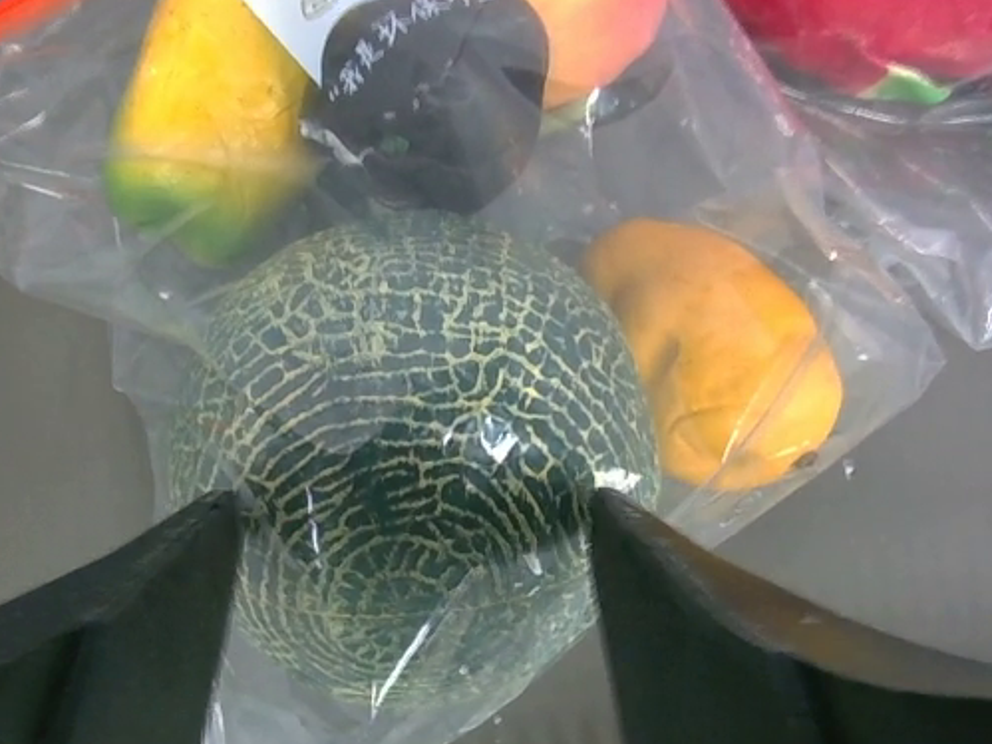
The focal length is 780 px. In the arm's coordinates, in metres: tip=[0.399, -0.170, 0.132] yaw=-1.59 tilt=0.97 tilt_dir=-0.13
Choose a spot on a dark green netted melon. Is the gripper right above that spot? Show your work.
Dark green netted melon: at (416, 392)
Spot straight below the gripper: (410, 509)
Offset right in the image ≈ 0.001 m
Offset up in the image ≈ 0.021 m
Image right, in the arm's axes = (cos(yaw), sin(yaw)) = (cos(-1.59), sin(-1.59)) = (-0.019, -1.000)
Image up, in the arm's axes = (-sin(yaw), cos(yaw)) = (1.000, -0.019)
Move = offset right * image right + offset up * image up = 0.001 * (-0.019, -1.000) + 0.021 * (1.000, -0.019) = (0.021, -0.001) m
Target = tip + move = (0.399, -0.170) + (0.021, -0.001) = (0.420, -0.171) m
Length of the move = sqrt(0.021^2 + (-0.001)^2) = 0.021 m
Lined up (within 0.02 m)? 0.021 >= 0.02, so no
